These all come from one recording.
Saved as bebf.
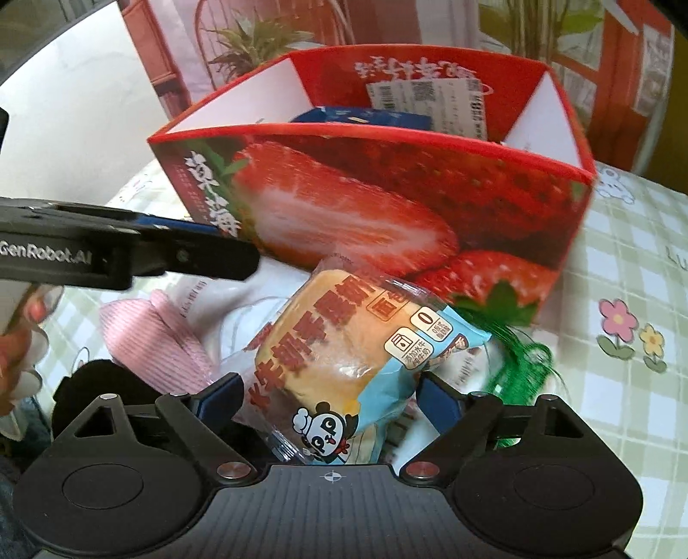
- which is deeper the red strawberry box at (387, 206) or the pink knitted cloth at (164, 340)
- The pink knitted cloth.
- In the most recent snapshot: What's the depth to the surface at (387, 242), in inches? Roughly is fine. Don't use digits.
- Eight inches.
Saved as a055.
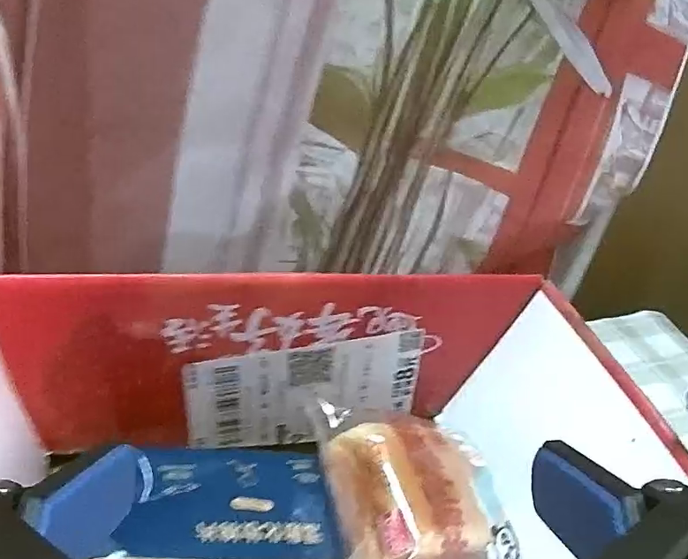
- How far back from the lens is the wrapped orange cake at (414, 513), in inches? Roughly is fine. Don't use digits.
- Ten inches.
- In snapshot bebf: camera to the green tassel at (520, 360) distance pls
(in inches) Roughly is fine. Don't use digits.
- Seven inches.
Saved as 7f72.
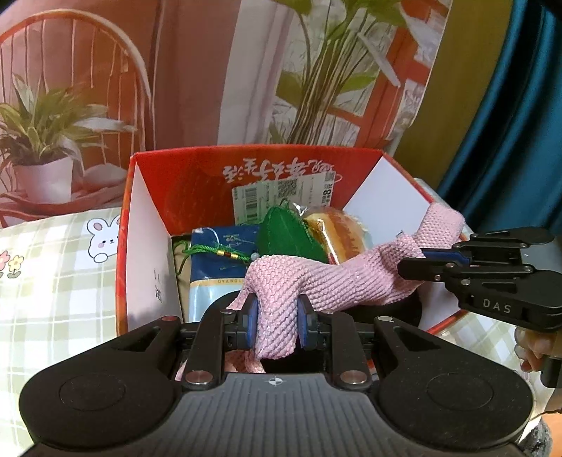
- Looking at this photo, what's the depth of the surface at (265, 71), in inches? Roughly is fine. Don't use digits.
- Fourteen inches.
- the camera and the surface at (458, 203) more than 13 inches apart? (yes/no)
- Yes.
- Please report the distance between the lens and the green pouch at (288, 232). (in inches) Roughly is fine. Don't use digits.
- Nine inches.
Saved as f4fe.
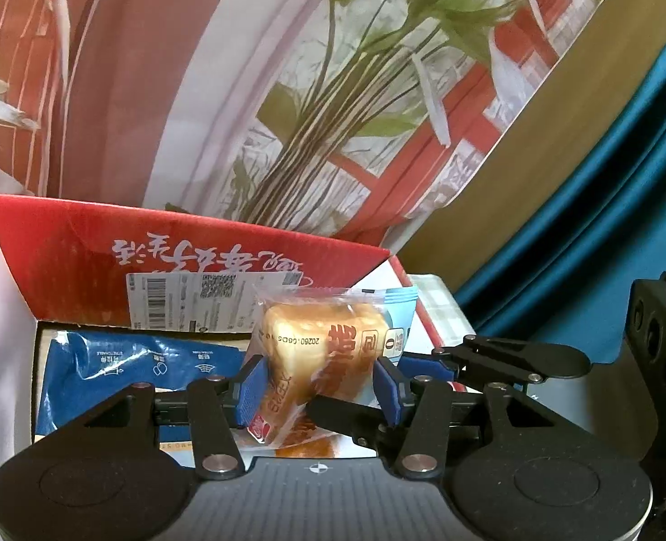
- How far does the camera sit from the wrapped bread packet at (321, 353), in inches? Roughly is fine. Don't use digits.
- Six inches.
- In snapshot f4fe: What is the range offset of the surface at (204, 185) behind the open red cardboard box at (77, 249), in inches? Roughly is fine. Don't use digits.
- Eight inches.
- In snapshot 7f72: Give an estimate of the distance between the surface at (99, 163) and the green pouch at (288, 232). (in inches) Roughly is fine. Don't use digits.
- Fourteen inches.
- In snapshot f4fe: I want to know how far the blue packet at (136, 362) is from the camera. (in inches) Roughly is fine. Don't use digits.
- Seven inches.
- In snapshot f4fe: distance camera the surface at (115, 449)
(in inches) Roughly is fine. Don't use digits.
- Two inches.
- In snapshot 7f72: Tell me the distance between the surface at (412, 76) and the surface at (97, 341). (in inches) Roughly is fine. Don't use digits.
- Twenty-five inches.
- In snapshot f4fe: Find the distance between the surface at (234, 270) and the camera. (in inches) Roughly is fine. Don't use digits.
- Nine inches.
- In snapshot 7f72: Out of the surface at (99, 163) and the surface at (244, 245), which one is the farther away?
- The surface at (99, 163).
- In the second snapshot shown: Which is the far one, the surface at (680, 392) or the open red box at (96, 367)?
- The surface at (680, 392).
